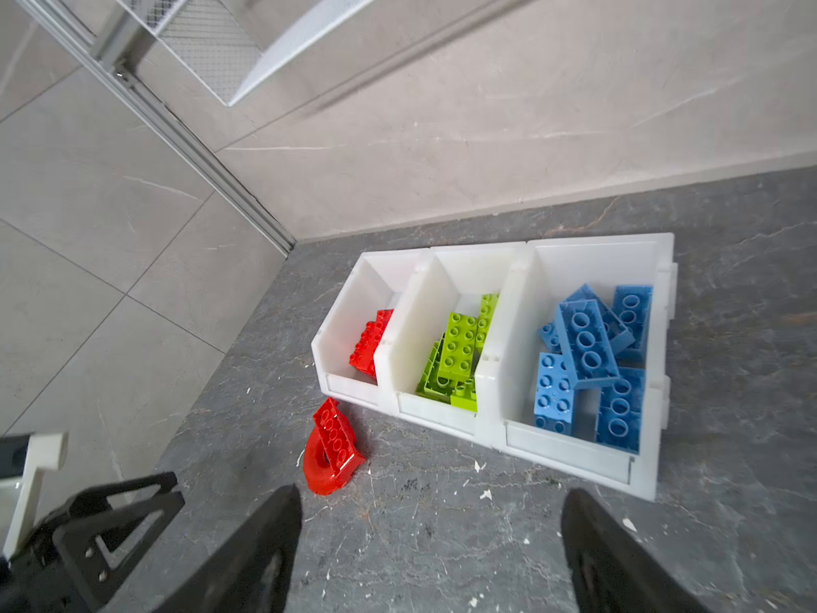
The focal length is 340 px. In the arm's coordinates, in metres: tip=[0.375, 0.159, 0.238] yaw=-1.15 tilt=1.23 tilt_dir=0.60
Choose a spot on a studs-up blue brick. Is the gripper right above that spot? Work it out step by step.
Studs-up blue brick: at (553, 384)
Where the gripper would land: (571, 578)
Error right in the picture ~ 0.024 m, ignoring height (the point only appears left of the landing spot because of the viewpoint)
Error up in the picture ~ 0.120 m
Picture right, in the arm's axes = (cos(yaw), sin(yaw)) = (cos(-1.15), sin(-1.15)) = (0.408, -0.913)
Picture up, in the arm's axes = (-sin(yaw), cos(yaw)) = (0.913, 0.408)
Move = error right * picture right + error up * picture up = 0.024 * (0.408, -0.913) + 0.120 * (0.913, 0.408) = (0.119, 0.027) m
Target = tip + move = (0.375, 0.159) + (0.119, 0.027) = (0.494, 0.186) m
Length of the move = sqrt(0.119**2 + 0.027**2) = 0.122 m
Lined up (within 0.02 m)? 0.122 >= 0.02, so no
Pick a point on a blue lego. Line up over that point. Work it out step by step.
Blue lego: at (622, 397)
Where the gripper would land: (571, 578)
Error right in the picture ~ 0.072 m
Error up in the picture ~ 0.105 m
Picture right, in the arm's axes = (cos(yaw), sin(yaw)) = (cos(-1.15), sin(-1.15)) = (0.408, -0.913)
Picture up, in the arm's axes = (-sin(yaw), cos(yaw)) = (0.913, 0.408)
Move = error right * picture right + error up * picture up = 0.072 * (0.408, -0.913) + 0.105 * (0.913, 0.408) = (0.125, -0.023) m
Target = tip + move = (0.375, 0.159) + (0.125, -0.023) = (0.500, 0.136) m
Length of the move = sqrt(0.125**2 + (-0.023)**2) = 0.127 m
Lined up before moving (within 0.02 m)? 0.127 >= 0.02, so no
